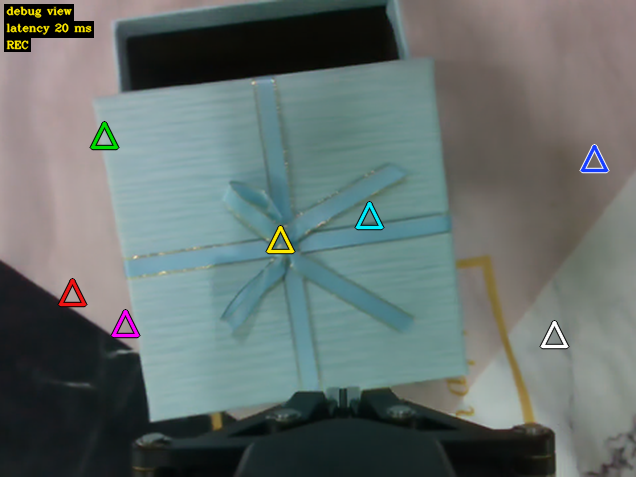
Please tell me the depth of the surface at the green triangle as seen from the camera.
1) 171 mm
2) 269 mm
2
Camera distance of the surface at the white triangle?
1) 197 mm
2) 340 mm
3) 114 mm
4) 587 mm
2
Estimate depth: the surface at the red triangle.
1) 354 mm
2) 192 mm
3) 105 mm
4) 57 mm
1
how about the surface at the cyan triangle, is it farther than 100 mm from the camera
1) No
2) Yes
2
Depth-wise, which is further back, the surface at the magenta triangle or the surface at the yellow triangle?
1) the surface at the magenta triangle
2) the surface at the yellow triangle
1
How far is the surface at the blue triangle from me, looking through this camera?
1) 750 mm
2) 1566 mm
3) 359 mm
3
